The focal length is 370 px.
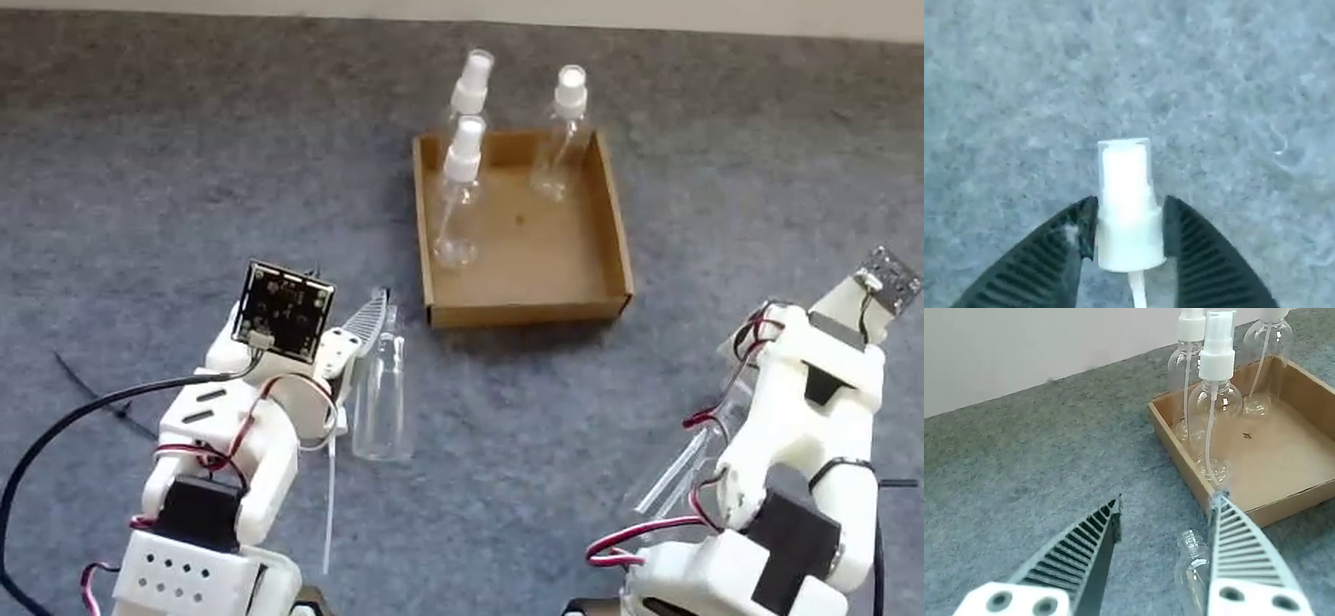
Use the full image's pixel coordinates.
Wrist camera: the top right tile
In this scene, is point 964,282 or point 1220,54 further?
point 964,282

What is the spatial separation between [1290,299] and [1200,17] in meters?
0.10

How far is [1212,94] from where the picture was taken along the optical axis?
0.12m

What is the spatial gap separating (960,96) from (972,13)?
3.1 centimetres

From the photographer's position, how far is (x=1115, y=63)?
0.13 metres

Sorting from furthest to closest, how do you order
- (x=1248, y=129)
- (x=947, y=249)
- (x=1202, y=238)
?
(x=947, y=249) → (x=1248, y=129) → (x=1202, y=238)

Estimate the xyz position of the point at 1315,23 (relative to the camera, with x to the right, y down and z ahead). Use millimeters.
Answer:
(58, -41, 116)

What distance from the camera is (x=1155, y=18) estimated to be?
0.406 feet

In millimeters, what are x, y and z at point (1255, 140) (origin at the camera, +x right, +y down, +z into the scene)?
(42, -5, 125)

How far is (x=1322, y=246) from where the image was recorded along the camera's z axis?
0.419 ft

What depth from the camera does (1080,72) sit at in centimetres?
13.1

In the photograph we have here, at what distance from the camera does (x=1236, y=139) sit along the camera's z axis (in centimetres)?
12.6

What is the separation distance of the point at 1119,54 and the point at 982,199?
7.6 centimetres

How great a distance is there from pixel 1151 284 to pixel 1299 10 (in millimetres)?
106

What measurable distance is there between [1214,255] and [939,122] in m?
0.11

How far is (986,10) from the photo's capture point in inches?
5.23

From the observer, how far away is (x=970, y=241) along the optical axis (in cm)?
14.9

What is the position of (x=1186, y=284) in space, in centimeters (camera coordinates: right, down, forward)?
(1.3, 3.1, 9.0)

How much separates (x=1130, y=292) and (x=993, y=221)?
5.9cm

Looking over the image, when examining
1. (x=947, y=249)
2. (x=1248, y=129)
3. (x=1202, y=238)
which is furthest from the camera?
(x=947, y=249)

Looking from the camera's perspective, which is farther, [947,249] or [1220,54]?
[947,249]

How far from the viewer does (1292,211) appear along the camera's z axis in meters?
0.13
